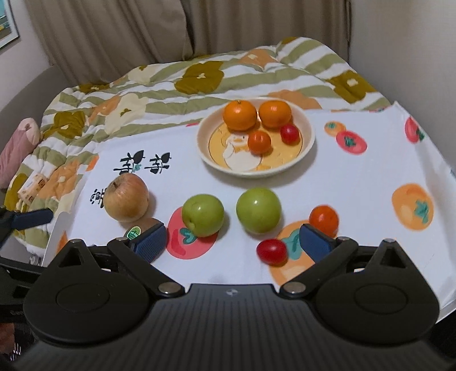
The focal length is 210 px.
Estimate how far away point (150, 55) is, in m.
1.191
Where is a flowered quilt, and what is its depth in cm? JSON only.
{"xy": [177, 94], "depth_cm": 90.6}
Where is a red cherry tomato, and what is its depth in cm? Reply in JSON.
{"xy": [290, 133], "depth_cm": 32.8}
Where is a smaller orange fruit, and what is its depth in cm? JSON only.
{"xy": [258, 142], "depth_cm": 31.9}
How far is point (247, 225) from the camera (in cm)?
24.0
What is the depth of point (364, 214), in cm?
24.5
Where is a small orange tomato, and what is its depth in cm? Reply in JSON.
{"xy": [324, 219], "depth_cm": 22.4}
